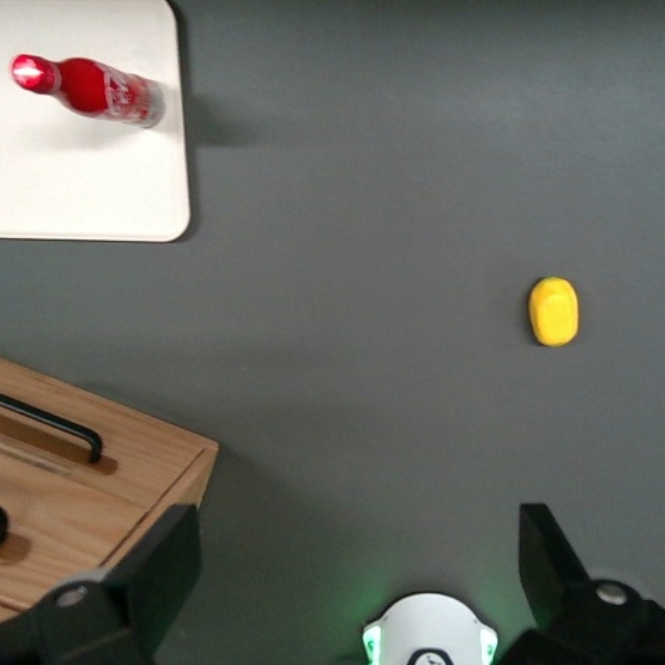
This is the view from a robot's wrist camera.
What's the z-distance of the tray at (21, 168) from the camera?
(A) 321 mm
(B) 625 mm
(B) 625 mm
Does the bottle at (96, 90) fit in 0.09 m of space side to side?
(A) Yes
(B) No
(A) Yes
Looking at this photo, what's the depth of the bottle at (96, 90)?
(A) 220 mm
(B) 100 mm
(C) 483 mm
(C) 483 mm
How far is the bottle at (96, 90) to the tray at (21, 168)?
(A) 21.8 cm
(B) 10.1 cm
(A) 21.8 cm
